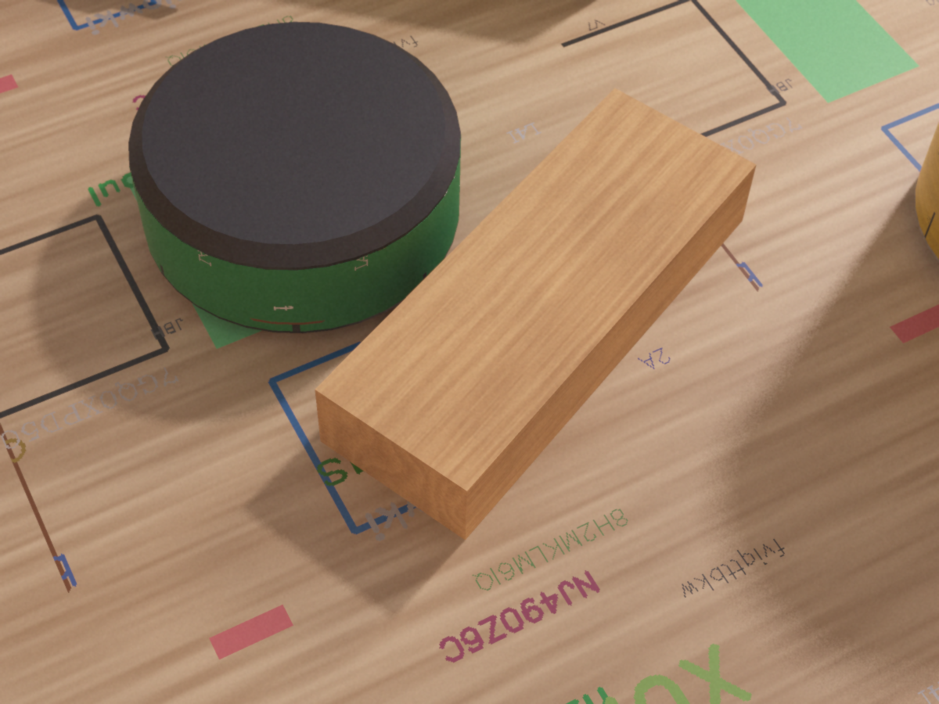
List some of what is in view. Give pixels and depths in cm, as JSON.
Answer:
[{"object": "block", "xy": [533, 310], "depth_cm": 38.8}]

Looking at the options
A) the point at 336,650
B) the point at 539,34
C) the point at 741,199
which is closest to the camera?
the point at 336,650

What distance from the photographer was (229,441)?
0.392m

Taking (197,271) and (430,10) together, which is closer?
(197,271)

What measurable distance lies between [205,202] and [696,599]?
0.152 meters

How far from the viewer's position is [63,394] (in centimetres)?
39.9

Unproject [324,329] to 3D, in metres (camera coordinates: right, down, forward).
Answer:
(-0.037, -0.006, 0.406)

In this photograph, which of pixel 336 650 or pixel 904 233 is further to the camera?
pixel 904 233

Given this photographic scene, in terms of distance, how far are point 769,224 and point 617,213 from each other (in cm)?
5.3

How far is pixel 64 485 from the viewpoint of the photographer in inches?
15.11

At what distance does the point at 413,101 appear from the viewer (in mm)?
412

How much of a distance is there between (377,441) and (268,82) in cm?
10.5

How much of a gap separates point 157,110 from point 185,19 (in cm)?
8.0

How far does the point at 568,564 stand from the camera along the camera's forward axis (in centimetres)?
37.4

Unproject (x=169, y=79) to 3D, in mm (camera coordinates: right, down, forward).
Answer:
(-78, -71, 414)

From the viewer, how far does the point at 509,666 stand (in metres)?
0.359

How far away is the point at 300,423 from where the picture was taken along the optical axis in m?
0.395

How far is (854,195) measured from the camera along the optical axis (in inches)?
17.42
